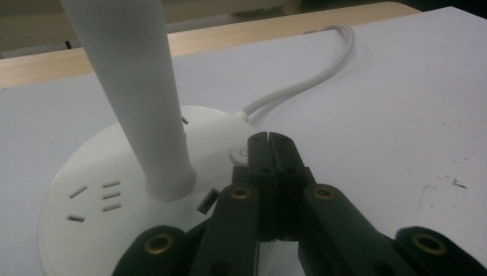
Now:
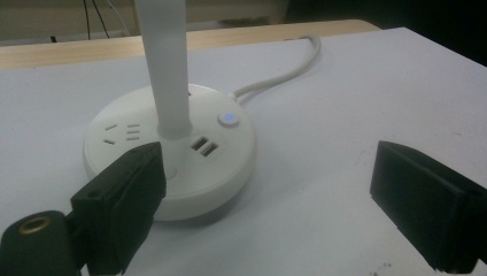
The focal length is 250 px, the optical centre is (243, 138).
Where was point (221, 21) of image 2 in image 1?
[233, 14]
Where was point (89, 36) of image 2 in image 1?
hidden
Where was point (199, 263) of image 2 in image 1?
out of view
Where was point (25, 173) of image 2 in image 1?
out of view
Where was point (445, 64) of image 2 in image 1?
out of view
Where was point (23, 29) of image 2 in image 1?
[35, 36]
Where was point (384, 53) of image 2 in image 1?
[431, 41]
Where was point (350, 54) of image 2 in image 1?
[390, 46]
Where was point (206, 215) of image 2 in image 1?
out of view
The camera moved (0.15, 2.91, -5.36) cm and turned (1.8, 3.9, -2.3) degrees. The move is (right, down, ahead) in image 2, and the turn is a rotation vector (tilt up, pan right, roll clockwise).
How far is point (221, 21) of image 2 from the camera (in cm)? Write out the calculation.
In image 1: (233, 14)
Lens distortion: small
With the camera's turn undone = (233, 14) rotated by (-1.8, -3.9, 2.3) degrees = (221, 22)
Shift in y = 22 − 21 = 1 px, too small to triangulate
Depth by eye ≈ 147.9 cm
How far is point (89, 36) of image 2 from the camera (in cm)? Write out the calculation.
In image 1: hidden, so can't triangulate
Depth by eye ≈ 117.2 cm
